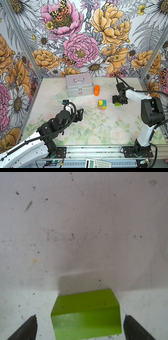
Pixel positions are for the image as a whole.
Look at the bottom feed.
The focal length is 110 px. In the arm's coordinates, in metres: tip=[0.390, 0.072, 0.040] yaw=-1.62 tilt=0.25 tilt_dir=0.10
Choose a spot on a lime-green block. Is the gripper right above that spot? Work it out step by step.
Lime-green block: at (85, 314)
Where the gripper would land: (79, 321)
Error right in the image ≈ 0.007 m
Error up in the image ≈ 0.007 m
Image right, in the arm's axes = (cos(yaw), sin(yaw)) = (cos(-1.62), sin(-1.62)) = (-0.049, -0.999)
Image up, in the arm's axes = (-sin(yaw), cos(yaw)) = (0.999, -0.049)
Move = error right · image right + error up · image up = 0.007 · (-0.049, -0.999) + 0.007 · (0.999, -0.049) = (0.007, -0.007) m
New position = tip + move = (0.390, 0.072) + (0.007, -0.007) = (0.397, 0.065) m
Length of the move = √(0.007² + (-0.007)²) = 0.010 m
Lined up (within 0.02 m)? 0.010 < 0.02, so yes
